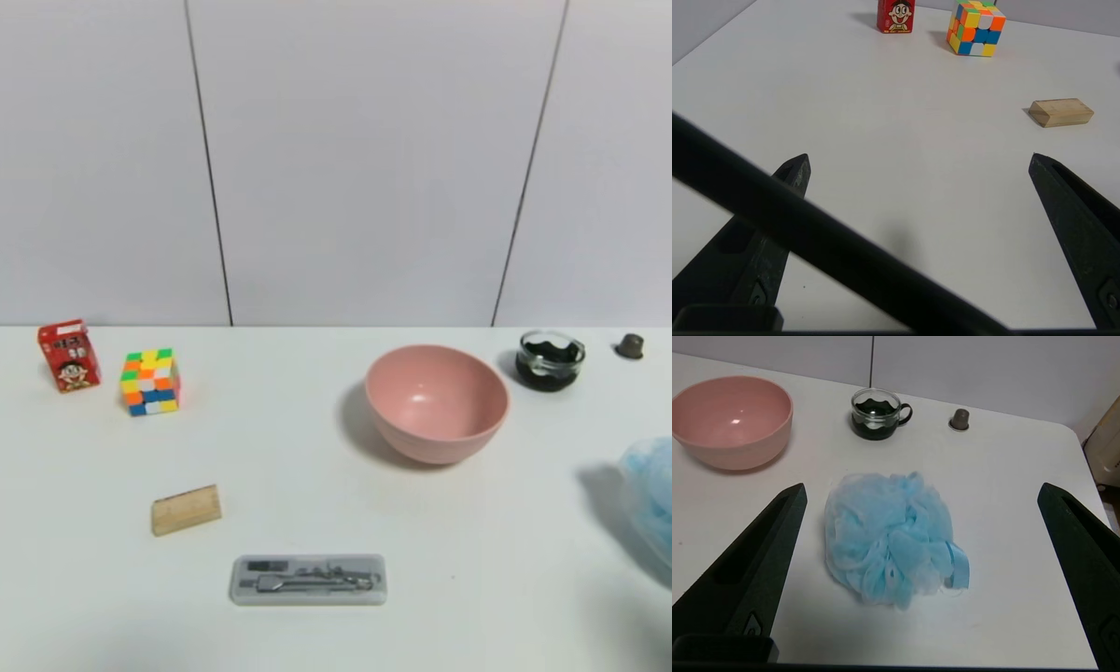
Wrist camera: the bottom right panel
the blue bath pouf at (890, 536) est. width = 0.121 m
